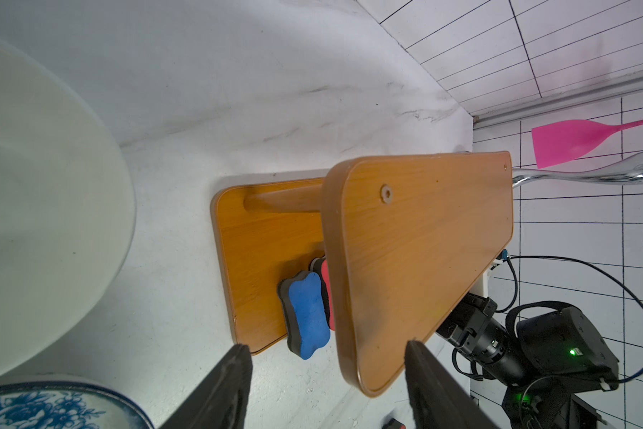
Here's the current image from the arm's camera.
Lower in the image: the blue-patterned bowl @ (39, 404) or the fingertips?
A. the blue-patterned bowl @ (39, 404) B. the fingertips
A
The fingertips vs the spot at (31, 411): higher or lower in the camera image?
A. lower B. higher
B
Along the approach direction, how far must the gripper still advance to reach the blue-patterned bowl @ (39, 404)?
6 mm
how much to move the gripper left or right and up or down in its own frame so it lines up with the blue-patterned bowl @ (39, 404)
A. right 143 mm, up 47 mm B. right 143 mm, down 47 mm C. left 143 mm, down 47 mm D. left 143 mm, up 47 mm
C
